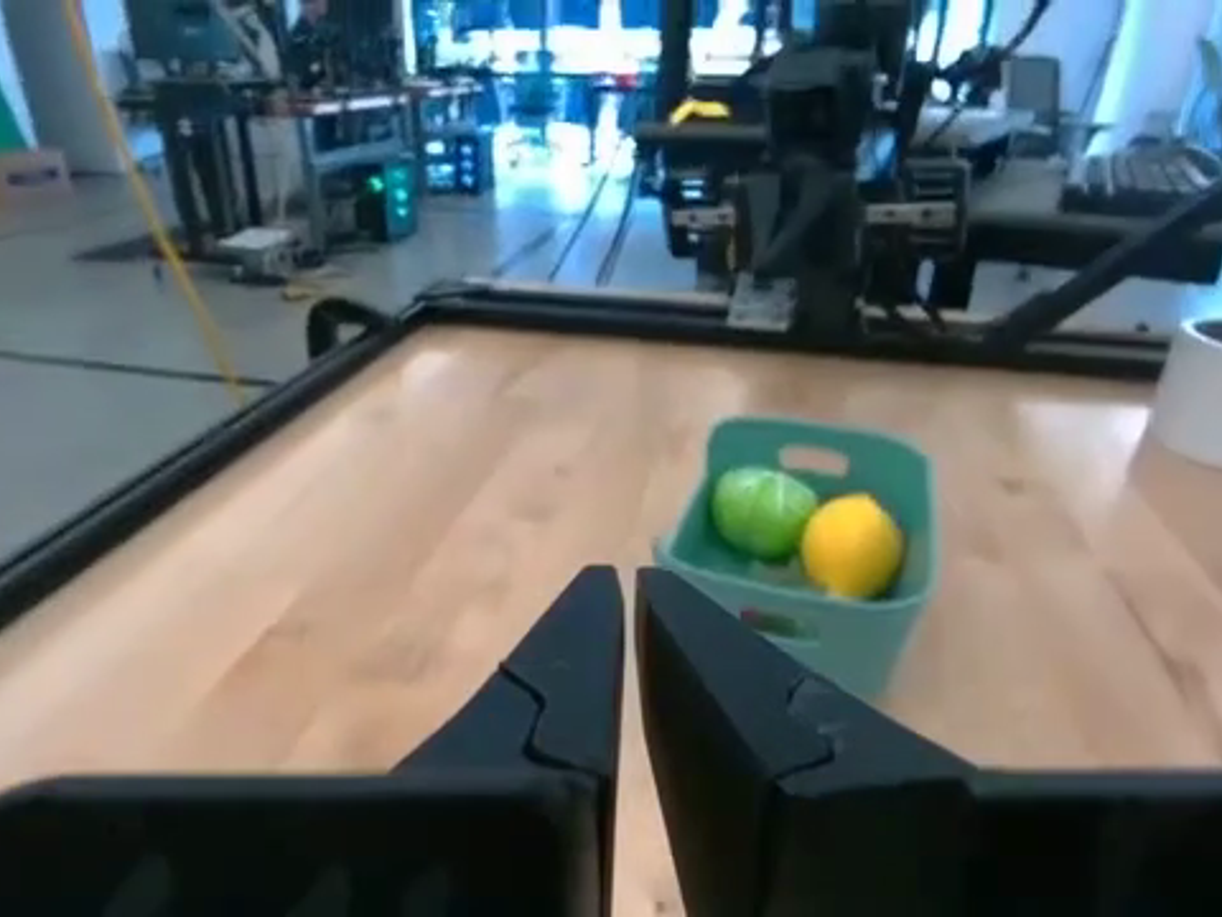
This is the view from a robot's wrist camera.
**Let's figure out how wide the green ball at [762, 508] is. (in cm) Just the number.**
4.6

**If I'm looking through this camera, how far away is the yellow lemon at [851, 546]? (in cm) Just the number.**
36.5

